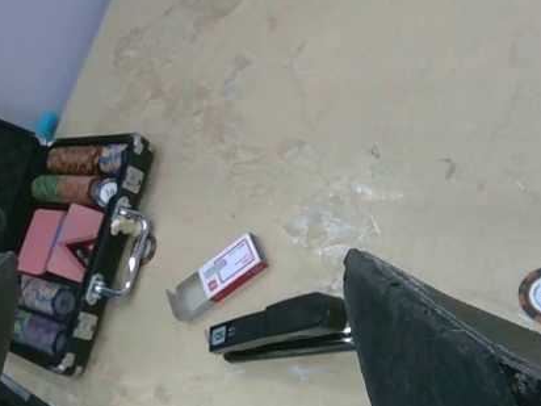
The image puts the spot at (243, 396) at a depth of 51.9 centimetres.
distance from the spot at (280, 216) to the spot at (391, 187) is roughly 11.3 centimetres
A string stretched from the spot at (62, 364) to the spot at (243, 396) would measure 22.9 centimetres.
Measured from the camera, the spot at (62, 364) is 61.5 centimetres away.
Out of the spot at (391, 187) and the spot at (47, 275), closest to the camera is the spot at (391, 187).
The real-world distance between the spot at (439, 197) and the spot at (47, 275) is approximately 48.5 centimetres.
